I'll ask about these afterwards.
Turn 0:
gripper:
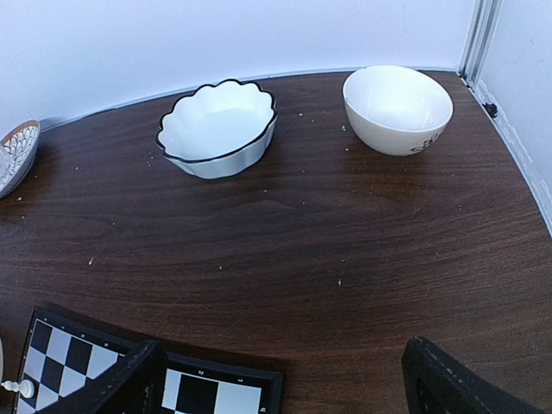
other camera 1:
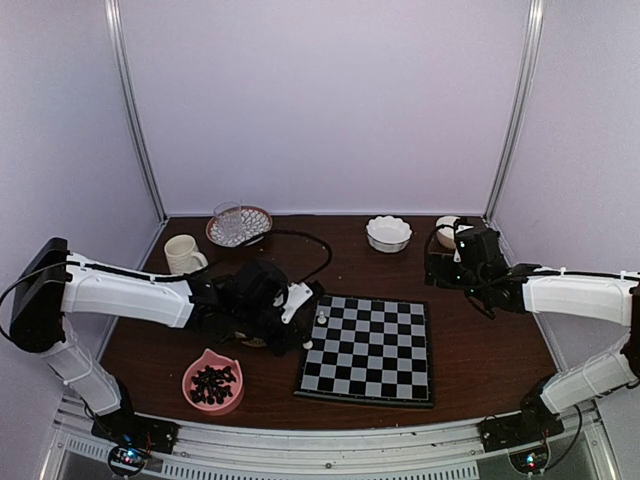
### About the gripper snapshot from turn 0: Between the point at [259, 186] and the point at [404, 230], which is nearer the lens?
the point at [404, 230]

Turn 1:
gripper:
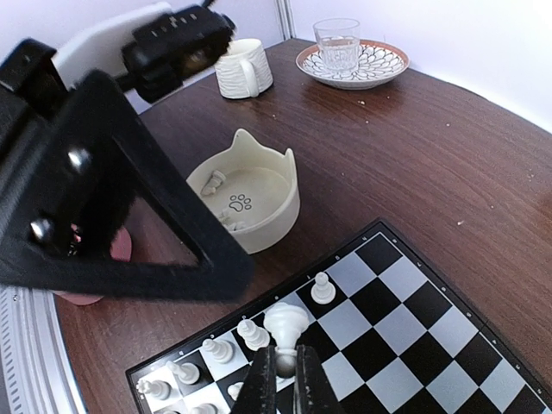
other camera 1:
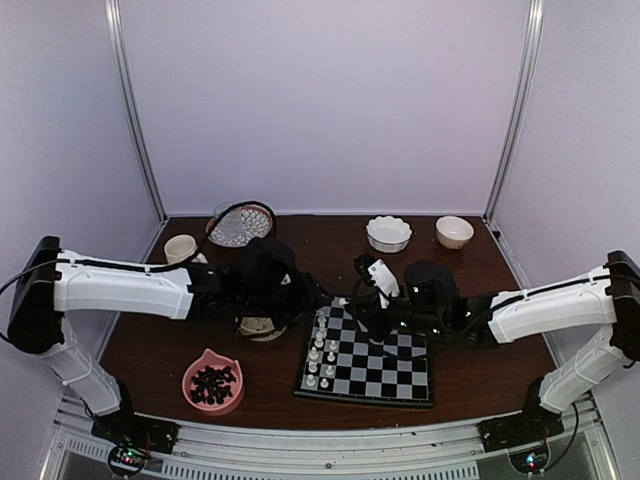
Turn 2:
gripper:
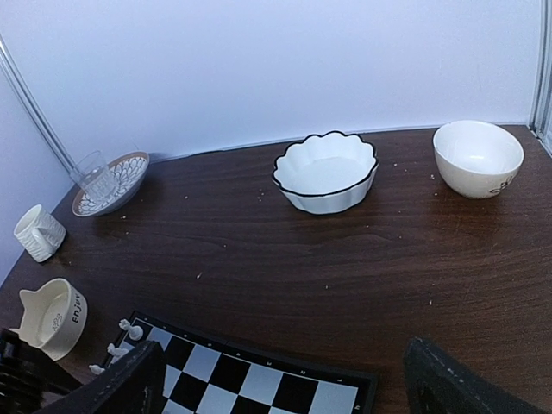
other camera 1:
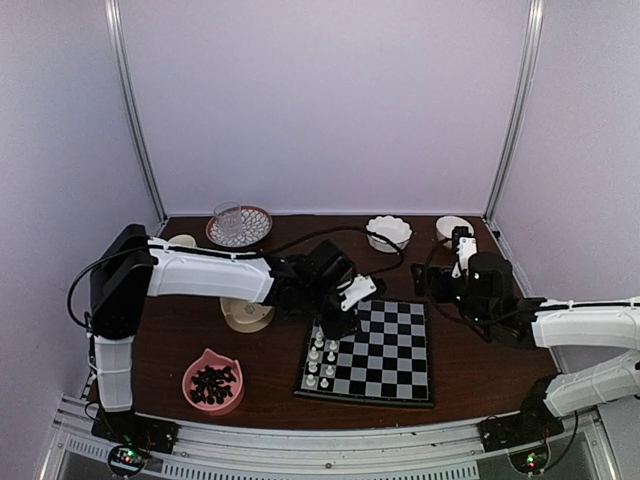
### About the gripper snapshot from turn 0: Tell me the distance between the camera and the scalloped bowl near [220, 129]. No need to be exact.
35 cm

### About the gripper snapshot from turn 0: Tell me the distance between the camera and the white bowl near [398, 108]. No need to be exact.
31 cm

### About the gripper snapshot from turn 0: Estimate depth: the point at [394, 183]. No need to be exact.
29 cm

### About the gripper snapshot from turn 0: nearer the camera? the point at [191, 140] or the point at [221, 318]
the point at [221, 318]

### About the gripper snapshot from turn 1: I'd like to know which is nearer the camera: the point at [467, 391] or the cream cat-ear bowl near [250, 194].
the point at [467, 391]

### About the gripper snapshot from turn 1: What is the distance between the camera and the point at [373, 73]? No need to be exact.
48 cm

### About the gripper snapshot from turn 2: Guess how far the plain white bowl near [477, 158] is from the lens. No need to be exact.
33 cm

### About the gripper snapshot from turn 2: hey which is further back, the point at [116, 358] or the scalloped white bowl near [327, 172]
the scalloped white bowl near [327, 172]

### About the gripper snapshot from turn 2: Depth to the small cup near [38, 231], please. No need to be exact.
43 cm

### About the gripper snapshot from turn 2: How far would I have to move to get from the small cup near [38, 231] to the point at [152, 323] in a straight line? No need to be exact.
36 cm

